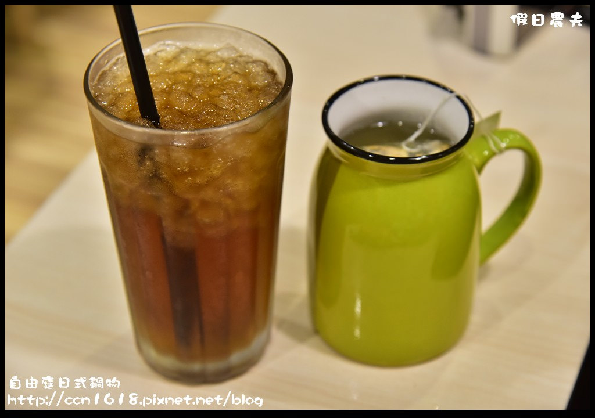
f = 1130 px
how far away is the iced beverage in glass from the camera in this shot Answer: 46.4 cm
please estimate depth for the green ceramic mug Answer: 49.6 cm
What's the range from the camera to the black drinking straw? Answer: 44.2 cm
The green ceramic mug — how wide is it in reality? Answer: 8.8 cm
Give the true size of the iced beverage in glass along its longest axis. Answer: 15.3 cm
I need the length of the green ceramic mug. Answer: 13.0 cm
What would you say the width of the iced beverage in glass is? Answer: 7.4 cm
